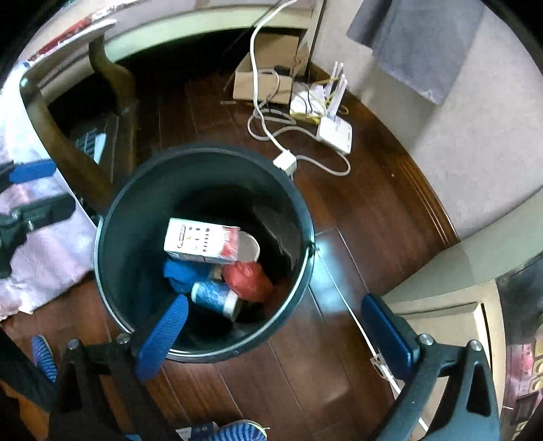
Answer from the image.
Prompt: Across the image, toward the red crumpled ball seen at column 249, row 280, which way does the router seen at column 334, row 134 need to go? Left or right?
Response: left

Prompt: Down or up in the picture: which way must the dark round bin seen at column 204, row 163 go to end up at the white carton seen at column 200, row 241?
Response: down

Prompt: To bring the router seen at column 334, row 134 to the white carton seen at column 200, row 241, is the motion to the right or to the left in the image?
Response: left

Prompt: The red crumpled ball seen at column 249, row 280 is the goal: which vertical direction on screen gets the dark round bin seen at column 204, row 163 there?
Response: down

